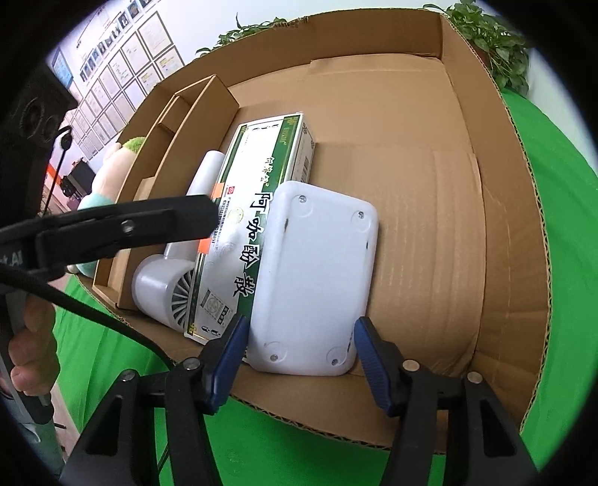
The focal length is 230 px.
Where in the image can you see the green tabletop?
(553, 157)

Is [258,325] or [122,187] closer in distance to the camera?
[258,325]

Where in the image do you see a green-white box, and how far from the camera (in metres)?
[253, 209], 0.129 metres

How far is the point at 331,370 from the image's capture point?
0.337 feet

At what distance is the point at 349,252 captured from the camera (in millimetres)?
109

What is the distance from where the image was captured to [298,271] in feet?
0.34

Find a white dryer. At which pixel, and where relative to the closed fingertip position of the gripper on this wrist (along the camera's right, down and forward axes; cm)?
[164,280], offset (-8.8, -2.2, -0.2)

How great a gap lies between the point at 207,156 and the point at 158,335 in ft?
0.48

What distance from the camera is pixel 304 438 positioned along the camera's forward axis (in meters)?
0.11

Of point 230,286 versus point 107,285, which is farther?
point 107,285

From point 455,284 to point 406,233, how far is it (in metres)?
0.04

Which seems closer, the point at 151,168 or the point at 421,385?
the point at 421,385

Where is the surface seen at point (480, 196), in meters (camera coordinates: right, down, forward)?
(0.123, -0.042, 0.117)

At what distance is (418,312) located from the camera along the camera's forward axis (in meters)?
0.12

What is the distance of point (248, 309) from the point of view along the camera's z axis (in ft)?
0.39

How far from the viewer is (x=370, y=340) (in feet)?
0.29

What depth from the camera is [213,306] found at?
12.5 cm

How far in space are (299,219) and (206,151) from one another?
15.6cm

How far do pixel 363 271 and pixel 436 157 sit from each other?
10.7 centimetres

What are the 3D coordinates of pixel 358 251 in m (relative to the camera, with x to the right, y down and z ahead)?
(0.029, -0.003, 0.111)

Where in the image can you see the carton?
(497, 209)
